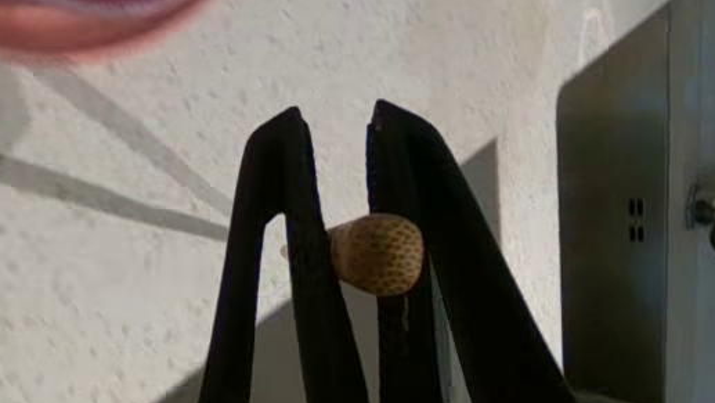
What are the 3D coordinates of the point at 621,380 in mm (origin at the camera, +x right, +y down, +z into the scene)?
(299, 206, 1084)

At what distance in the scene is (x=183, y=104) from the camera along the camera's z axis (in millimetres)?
273

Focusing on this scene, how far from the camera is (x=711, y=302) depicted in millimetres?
1129

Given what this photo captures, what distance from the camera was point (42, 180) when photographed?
22.7 cm

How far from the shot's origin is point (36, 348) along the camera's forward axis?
0.758ft

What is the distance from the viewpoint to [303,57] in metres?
0.330

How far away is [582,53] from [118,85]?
0.448m

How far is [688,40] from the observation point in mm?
981

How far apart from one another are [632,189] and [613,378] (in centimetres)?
23.6

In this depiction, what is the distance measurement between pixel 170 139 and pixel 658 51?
2.510 feet

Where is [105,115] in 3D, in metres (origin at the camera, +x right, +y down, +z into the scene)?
(-0.071, -0.024, 0.245)

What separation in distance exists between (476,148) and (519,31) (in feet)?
0.269

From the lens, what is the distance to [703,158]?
1.058 m

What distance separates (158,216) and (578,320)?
883 mm

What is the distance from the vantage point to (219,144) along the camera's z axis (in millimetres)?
291

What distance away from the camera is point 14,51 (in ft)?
0.601

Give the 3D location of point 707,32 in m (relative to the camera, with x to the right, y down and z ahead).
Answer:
(0.371, -0.181, 1.013)
